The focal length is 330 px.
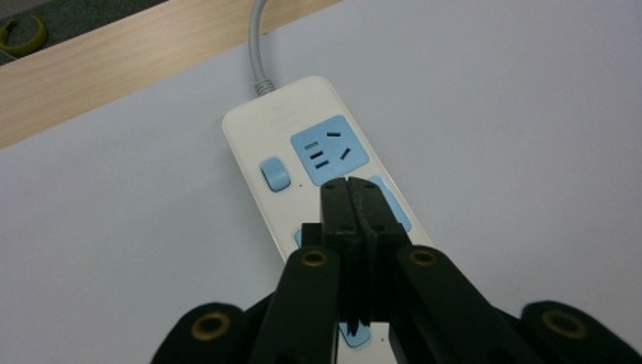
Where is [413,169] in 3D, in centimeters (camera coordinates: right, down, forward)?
(5.9, -0.9, 21.2)

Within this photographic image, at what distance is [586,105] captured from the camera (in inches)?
9.19

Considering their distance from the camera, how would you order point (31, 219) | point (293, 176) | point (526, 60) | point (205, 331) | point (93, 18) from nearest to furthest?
point (205, 331) < point (293, 176) < point (31, 219) < point (526, 60) < point (93, 18)

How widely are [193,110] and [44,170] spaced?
101 mm

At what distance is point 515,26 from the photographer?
260mm

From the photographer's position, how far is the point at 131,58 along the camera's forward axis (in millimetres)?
268

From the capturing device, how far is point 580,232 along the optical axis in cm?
20.0

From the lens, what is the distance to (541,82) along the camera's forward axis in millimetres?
240

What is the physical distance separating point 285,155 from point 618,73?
0.849ft

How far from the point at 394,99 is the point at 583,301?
166mm

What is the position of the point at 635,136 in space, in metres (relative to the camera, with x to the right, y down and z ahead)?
(0.217, -0.032, 0.225)

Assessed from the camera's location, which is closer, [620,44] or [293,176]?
[293,176]

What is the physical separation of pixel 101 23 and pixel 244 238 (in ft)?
4.248

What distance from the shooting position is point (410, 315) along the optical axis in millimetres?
65

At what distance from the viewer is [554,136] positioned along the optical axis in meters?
0.223

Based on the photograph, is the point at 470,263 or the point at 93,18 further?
the point at 93,18

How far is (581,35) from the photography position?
0.844 ft

